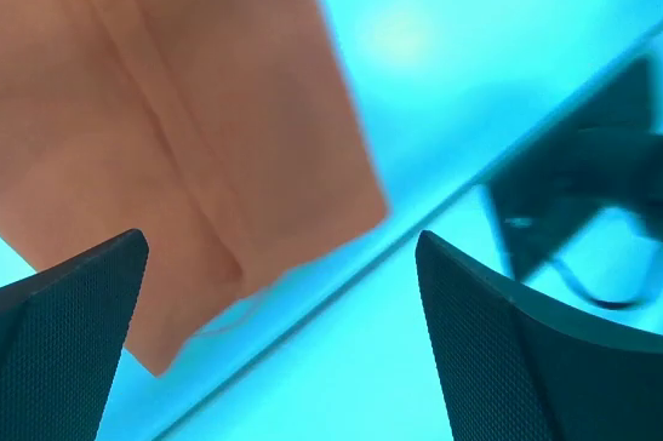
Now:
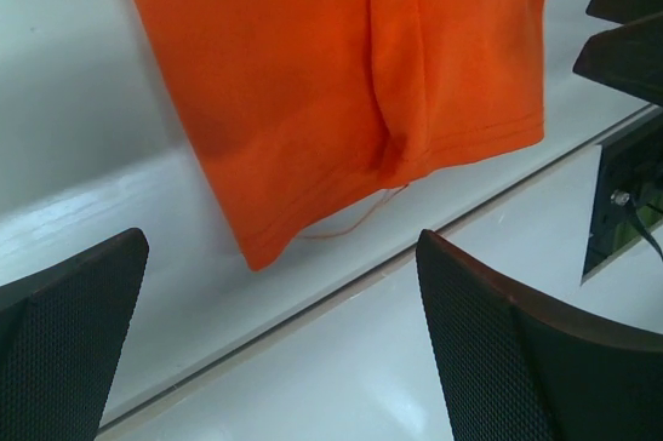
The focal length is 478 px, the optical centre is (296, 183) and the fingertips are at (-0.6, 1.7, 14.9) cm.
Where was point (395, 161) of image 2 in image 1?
[240, 279]
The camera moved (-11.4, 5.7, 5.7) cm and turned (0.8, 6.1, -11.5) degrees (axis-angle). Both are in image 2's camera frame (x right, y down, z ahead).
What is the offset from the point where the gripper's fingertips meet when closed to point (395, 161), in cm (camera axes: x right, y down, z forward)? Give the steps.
Match in image 1: (240, 279)
Lens distortion: small
Corrected for the turn = (240, 279) rotated by (-0.8, -6.1, 11.5) degrees = (168, 269)
Disparity in x = 168 - 395 = -227 px
Pixels from centre = 168 - 296 = -128 px
Depth = (focal length · move right - pixels from centre · move ahead) / disparity = (478 · (-11.4) - (-128) · 5.7) / (-227) = (-5449.2 - (-729.6)) / (-227) = -4719.6 / (-227) = 20.8 cm
Right of the camera = (x - centre x) · depth / focal length = (395 - 296) · 20.8 / 478 = 4.3 cm
Down from the camera = (y - centre y) · depth / focal length = (161 - 183) · 20.8 / 478 = -1.0 cm
Offset = (right, down, depth) - fingertips = (4.3, -1.0, 20.8) - (-0.6, 1.7, 14.9) = (4.9, -2.7, 5.9) cm
Between the fingers? no
